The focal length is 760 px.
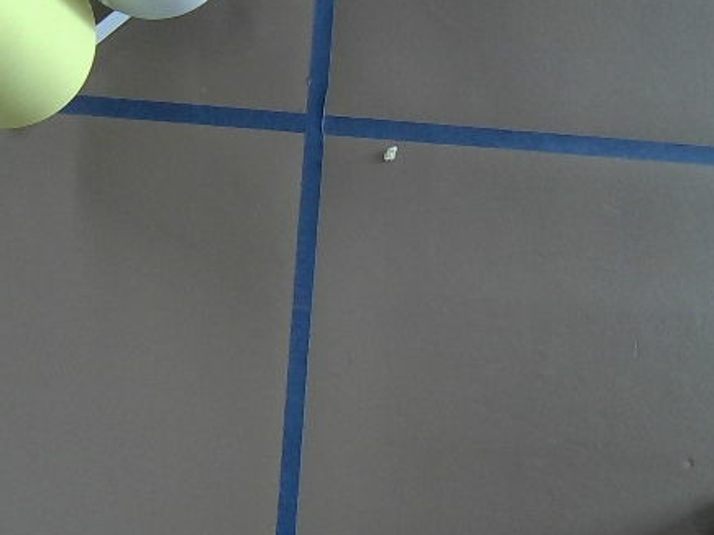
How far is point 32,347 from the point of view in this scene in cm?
37.5

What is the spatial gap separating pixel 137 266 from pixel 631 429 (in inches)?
10.45

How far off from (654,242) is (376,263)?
5.62 inches

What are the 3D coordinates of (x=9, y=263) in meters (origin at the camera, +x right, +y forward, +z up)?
(-0.174, 0.375, 0.002)

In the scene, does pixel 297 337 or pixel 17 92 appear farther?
pixel 297 337

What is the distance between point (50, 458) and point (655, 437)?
30.9cm

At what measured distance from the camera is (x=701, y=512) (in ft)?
1.304

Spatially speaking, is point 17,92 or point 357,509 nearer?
point 17,92

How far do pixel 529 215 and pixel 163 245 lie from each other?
0.610ft

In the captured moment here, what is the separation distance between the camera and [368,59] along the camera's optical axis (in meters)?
0.390

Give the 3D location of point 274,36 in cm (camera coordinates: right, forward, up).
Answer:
(-4.1, 38.7, 11.5)

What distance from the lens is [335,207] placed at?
15.24 inches

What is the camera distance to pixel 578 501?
0.393 m

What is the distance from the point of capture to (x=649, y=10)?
1.312 feet

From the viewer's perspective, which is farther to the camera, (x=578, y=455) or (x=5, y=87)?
(x=578, y=455)

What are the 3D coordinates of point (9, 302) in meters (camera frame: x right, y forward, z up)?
(-0.174, 0.375, -0.018)

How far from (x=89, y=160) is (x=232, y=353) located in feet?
0.394

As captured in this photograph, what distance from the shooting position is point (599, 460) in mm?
394

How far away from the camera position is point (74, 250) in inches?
14.87

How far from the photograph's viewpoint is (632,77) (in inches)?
15.69

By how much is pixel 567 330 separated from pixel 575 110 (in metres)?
0.112
